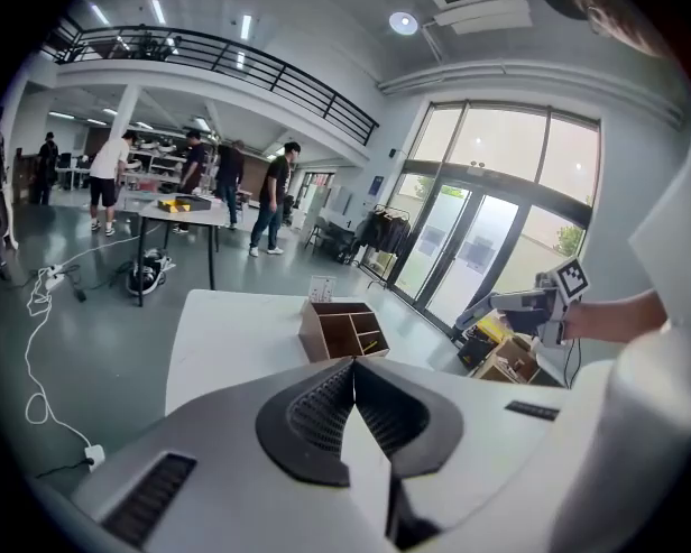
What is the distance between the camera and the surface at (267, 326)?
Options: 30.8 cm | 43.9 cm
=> 43.9 cm
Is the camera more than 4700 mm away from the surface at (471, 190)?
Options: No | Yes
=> No
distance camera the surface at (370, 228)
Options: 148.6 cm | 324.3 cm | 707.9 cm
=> 324.3 cm
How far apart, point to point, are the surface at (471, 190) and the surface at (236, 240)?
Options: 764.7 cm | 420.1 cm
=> 420.1 cm
